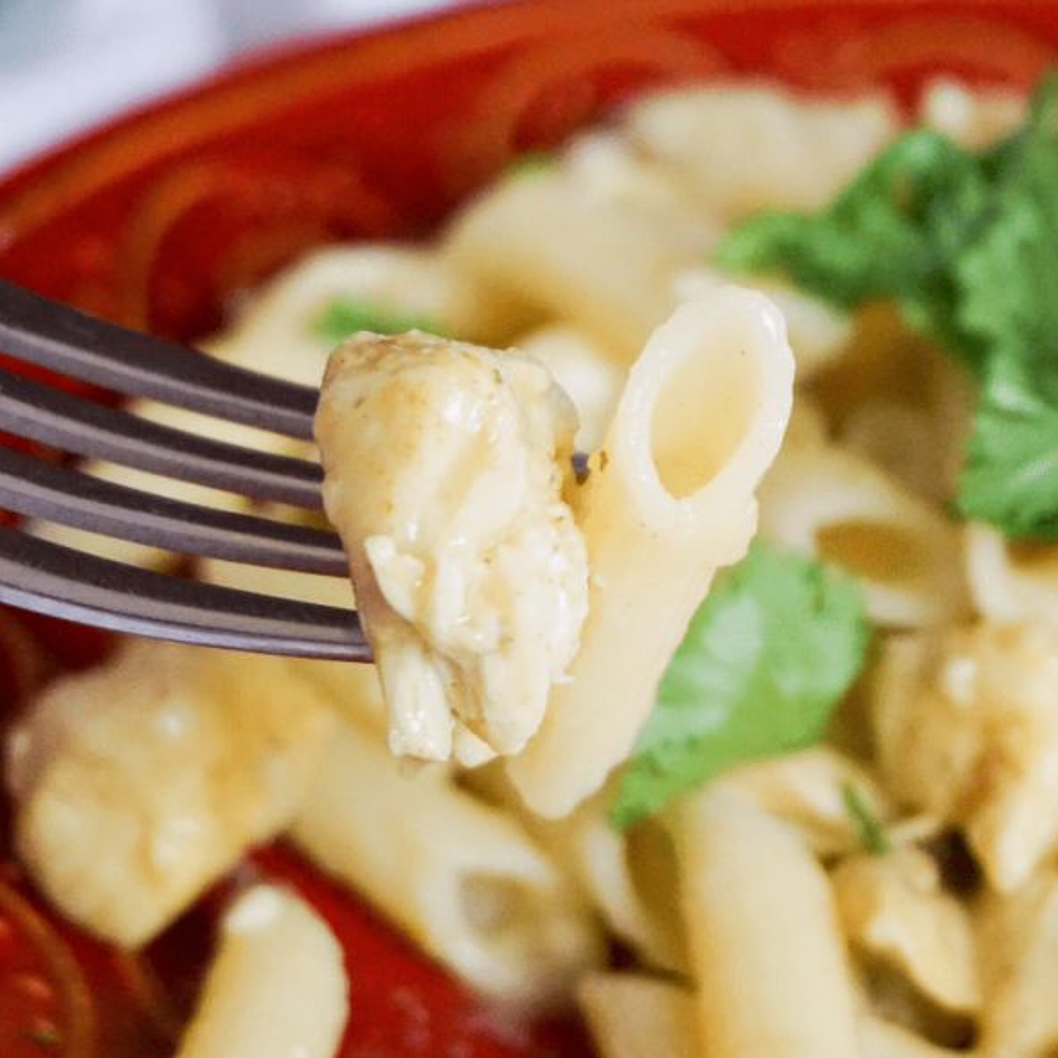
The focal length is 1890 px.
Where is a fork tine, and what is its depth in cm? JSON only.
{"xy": [90, 582], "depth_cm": 15.0}
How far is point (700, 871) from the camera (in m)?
0.179
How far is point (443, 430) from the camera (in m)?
0.133
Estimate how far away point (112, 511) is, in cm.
15.2
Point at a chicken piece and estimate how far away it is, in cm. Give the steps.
Position in the image: (454, 535)
Opposite edges: (418, 331), (488, 756)
Apparent size = √((488 − 418)² + (756 − 331)²) = 431 px
Actual size ≈ 3.1 cm
Distance = focal length × actual size ÷ apparent size = 1890 × 3.1 ÷ 431 = 13.6 cm
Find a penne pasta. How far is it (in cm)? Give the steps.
Position in the image: (661, 528)
Opposite edges: (551, 815), (749, 292)
Apparent size = √((749 − 551)² + (815 − 292)²) = 559 px
Actual size ≈ 4.2 cm
Distance = focal length × actual size ÷ apparent size = 1890 × 4.2 ÷ 559 = 14.2 cm
